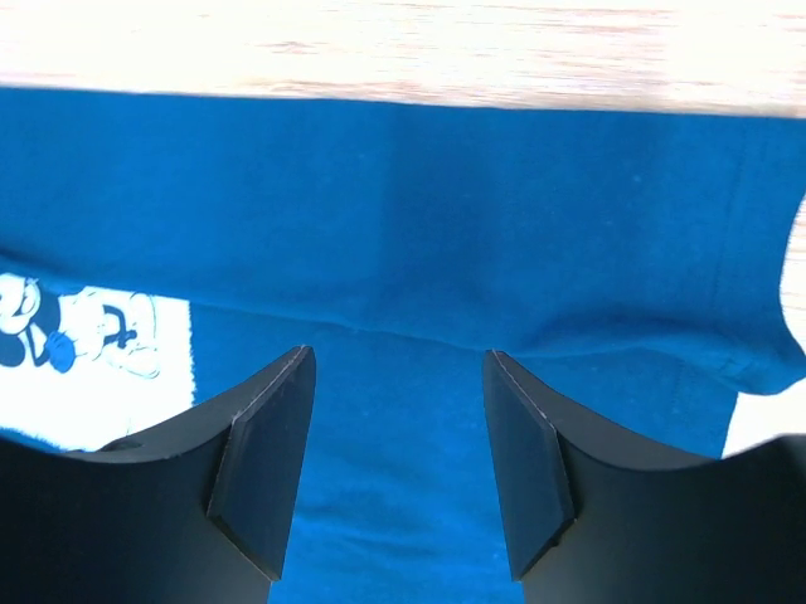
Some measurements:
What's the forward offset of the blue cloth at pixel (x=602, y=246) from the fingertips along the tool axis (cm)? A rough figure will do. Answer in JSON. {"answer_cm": 8}
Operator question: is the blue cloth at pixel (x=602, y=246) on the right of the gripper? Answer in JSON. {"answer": true}
